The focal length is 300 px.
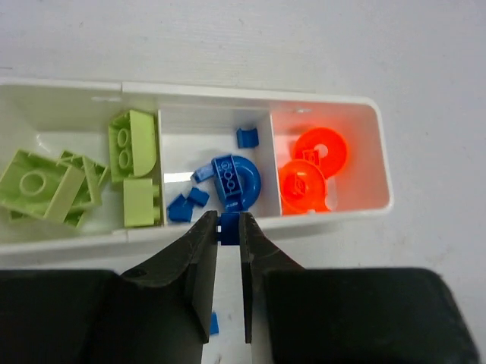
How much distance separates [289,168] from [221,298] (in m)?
0.123

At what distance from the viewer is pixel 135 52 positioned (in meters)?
0.253

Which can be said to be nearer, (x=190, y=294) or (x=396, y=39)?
(x=190, y=294)

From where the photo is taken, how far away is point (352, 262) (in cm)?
28.8

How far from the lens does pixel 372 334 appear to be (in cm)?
3.0

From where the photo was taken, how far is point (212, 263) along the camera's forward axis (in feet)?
0.376

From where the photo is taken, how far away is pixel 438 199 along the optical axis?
0.335 meters

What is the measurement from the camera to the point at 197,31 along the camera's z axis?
274 mm

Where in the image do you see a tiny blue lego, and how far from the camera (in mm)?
(227,230), 147 mm

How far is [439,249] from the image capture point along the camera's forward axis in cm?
32.4

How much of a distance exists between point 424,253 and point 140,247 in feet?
0.950

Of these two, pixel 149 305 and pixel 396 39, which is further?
pixel 396 39

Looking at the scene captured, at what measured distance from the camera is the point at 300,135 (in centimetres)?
28.4

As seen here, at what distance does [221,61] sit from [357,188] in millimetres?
171

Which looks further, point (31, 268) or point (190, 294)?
point (31, 268)

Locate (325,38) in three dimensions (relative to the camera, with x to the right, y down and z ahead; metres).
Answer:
(0.087, -0.161, 0.320)

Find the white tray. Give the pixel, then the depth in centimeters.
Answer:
[335, 217], 21.6 centimeters

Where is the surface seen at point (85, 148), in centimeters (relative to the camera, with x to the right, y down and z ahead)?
(-12.3, -2.9, 22.7)

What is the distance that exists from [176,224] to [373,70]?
0.906 feet
